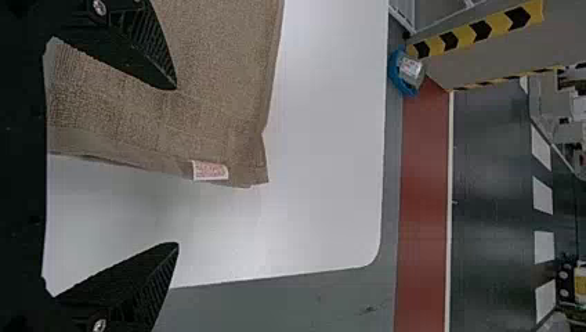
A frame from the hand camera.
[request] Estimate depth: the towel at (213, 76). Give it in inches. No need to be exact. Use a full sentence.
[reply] The depth of the towel at (213, 76) is 10 in.
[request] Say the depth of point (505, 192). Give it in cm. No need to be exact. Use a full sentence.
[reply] Measured from the camera, point (505, 192) is 393 cm away.
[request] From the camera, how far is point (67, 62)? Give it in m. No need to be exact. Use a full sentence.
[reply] Point (67, 62) is at a depth of 0.19 m.
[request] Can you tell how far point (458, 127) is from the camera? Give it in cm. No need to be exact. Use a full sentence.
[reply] Point (458, 127) appears at a camera distance of 292 cm.
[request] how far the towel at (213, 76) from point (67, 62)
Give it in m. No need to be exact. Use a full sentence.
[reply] The towel at (213, 76) and point (67, 62) are 0.11 m apart.
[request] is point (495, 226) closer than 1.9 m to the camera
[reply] No.
